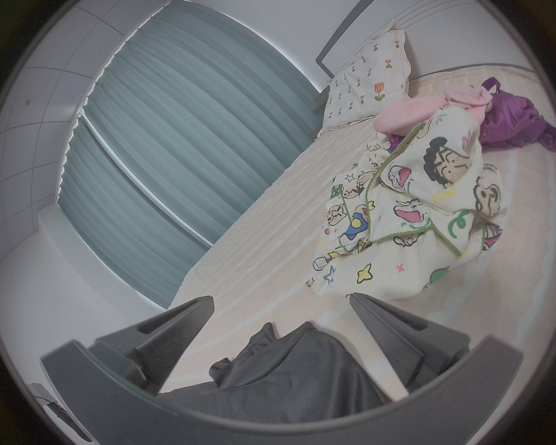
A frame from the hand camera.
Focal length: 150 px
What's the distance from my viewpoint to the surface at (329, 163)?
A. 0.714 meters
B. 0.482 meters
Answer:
B
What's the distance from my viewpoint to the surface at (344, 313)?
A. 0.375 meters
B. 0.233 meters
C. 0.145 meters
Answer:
C
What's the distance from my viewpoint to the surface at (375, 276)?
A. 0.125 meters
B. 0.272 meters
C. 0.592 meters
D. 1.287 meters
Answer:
A
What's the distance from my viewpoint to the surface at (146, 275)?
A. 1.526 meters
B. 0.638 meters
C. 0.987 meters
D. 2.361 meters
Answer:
A
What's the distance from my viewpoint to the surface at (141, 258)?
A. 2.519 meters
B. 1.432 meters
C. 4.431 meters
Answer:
B
